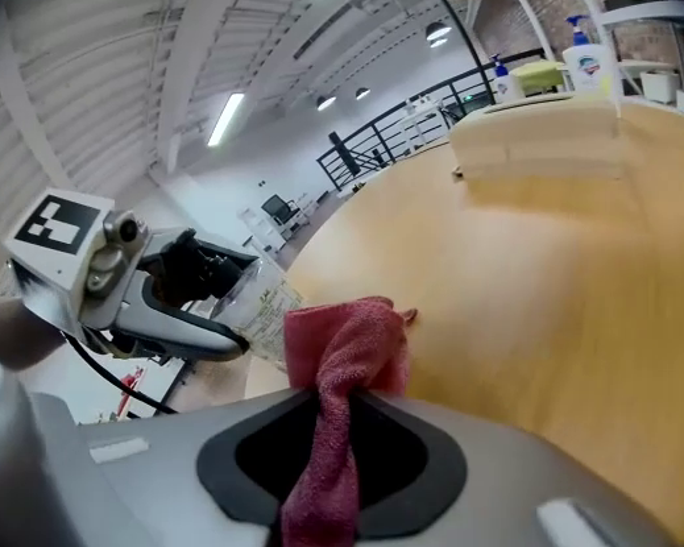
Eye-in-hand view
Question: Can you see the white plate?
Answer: nope

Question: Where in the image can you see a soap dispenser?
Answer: (255, 306)

